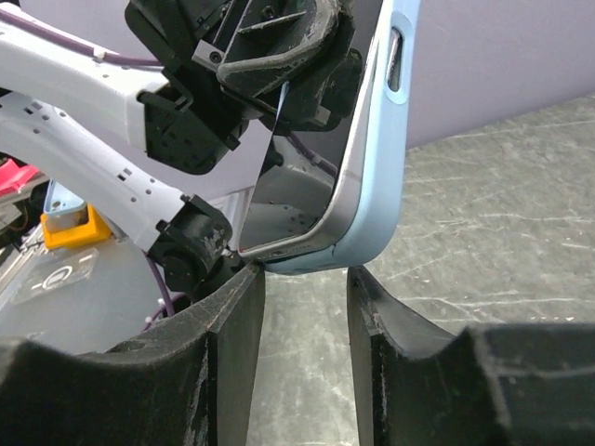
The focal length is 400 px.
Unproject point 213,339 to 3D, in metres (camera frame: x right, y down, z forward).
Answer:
(-0.016, 0.023, 0.080)

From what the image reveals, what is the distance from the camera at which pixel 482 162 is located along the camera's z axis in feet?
1.944

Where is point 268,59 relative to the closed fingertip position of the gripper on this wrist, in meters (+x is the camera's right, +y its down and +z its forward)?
(-0.016, -0.083, 0.012)

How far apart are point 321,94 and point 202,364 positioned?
0.092 meters

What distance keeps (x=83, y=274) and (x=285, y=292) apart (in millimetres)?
423

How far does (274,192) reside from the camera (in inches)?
5.25

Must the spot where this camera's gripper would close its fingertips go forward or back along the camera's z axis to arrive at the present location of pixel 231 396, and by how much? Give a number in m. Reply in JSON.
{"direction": "back", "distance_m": 0.057}

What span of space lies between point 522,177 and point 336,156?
1.732 feet

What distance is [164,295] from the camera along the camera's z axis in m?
0.444

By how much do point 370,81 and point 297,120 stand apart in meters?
0.043

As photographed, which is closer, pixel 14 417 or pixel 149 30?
pixel 14 417

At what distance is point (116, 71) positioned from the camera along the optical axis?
0.334 metres

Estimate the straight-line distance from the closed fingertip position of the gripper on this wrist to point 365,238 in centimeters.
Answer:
5.3

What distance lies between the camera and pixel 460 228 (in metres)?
0.502

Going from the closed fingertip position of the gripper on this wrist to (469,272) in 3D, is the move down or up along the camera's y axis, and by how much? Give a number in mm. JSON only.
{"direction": "down", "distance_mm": 38}

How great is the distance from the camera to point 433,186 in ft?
1.933

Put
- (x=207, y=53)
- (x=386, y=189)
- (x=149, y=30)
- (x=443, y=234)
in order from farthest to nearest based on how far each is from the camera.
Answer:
(x=443, y=234)
(x=149, y=30)
(x=207, y=53)
(x=386, y=189)

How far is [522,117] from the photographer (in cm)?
65.2

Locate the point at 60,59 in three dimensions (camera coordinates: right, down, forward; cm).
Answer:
(-18.9, -13.1, 33.2)

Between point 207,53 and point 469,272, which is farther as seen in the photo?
point 469,272

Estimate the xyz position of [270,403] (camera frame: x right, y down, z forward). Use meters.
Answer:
(-0.027, 0.180, 0.405)

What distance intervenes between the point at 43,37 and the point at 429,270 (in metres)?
0.438

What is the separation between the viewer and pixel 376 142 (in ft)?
0.326

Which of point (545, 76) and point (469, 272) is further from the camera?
point (545, 76)

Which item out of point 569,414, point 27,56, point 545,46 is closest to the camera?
point 569,414

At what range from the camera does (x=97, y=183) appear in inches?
16.69

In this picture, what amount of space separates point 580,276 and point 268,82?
1.258ft
